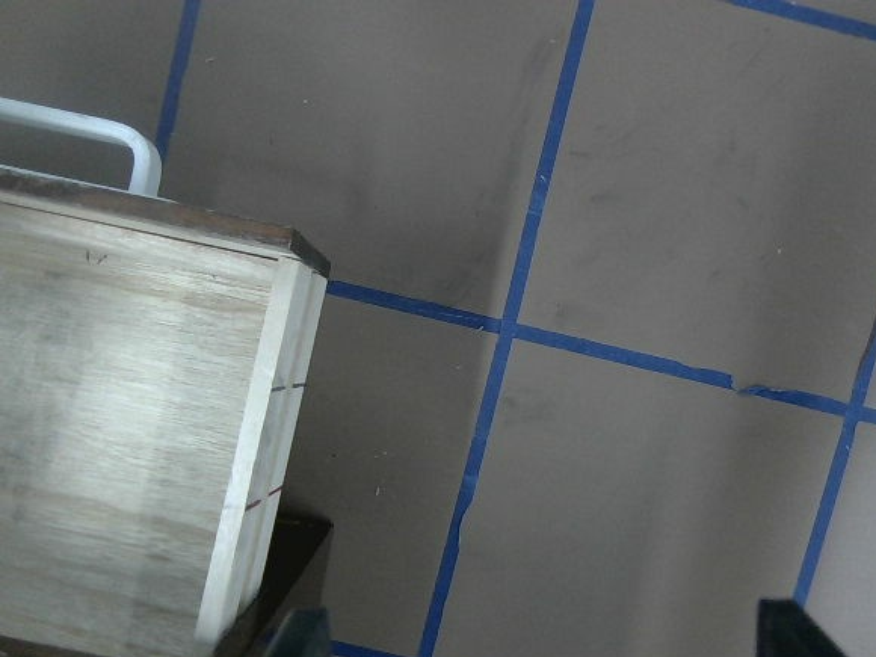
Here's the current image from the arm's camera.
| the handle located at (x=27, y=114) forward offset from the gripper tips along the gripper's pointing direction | 6 in |
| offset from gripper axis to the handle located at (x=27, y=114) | left: 8 in; up: 6 in |
